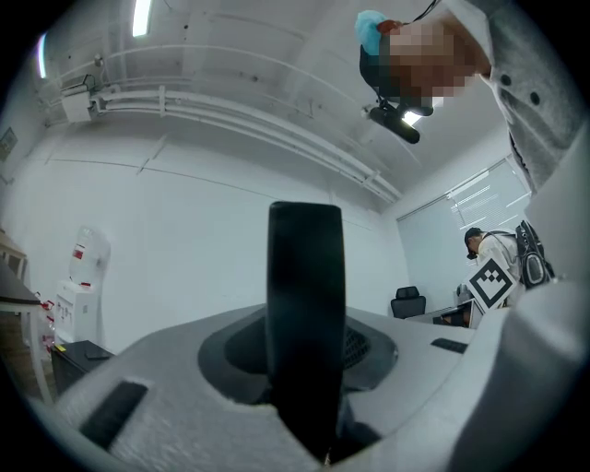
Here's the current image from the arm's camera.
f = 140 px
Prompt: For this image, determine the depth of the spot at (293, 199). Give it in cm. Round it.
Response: I'd estimate 175 cm.

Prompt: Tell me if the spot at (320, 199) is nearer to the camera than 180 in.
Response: yes

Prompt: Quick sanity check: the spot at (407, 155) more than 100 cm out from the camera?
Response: yes

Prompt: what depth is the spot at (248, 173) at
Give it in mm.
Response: Estimated at 1575 mm.

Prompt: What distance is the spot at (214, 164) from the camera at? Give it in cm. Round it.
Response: It's 140 cm away.

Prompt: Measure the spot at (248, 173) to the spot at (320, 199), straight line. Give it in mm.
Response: It's about 1057 mm.

